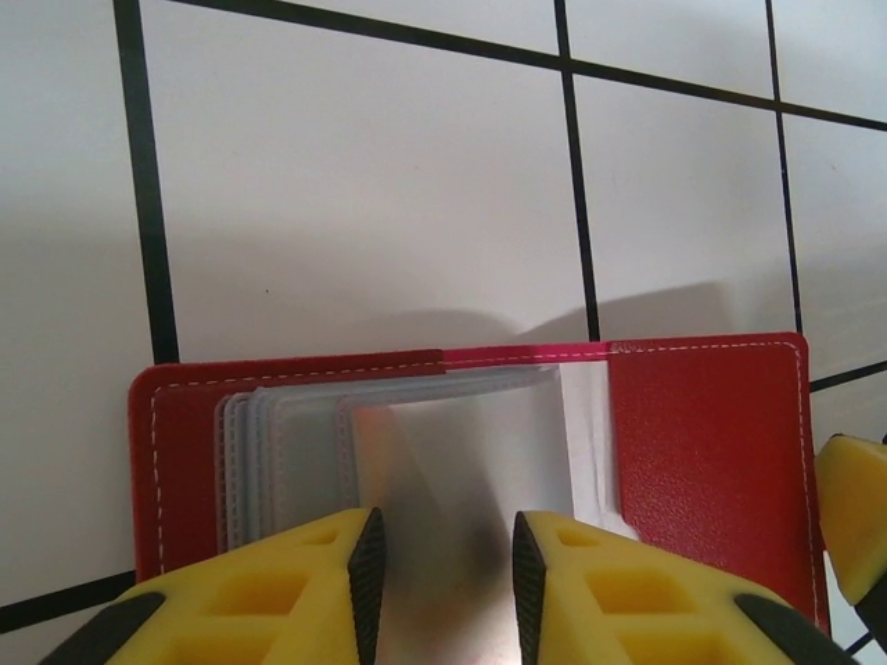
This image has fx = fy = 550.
The red cover seen at x=710, y=409 lies ahead of the gripper tips, along the gripper axis, by 40 mm.
The lateral correction needed for the red cover seen at x=710, y=409 is to the right.
